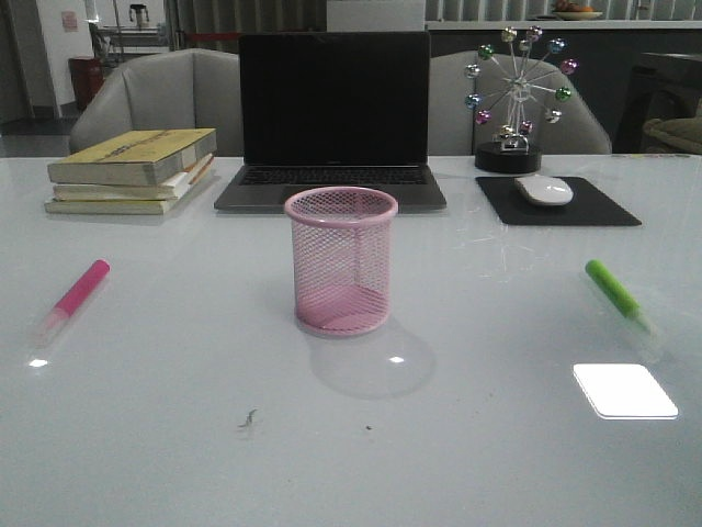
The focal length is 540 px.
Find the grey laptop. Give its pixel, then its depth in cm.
(317, 110), 86.6 cm
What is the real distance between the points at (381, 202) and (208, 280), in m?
0.196
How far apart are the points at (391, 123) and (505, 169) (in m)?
0.195
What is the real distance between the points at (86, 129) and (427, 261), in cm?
88.7
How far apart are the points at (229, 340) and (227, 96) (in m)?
0.928
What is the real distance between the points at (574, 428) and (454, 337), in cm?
12.0
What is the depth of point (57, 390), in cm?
37.5
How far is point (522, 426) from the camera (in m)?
0.340
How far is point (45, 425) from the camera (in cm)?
34.4
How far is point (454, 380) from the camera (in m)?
0.384
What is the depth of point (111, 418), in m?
0.349
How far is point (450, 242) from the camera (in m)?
0.617
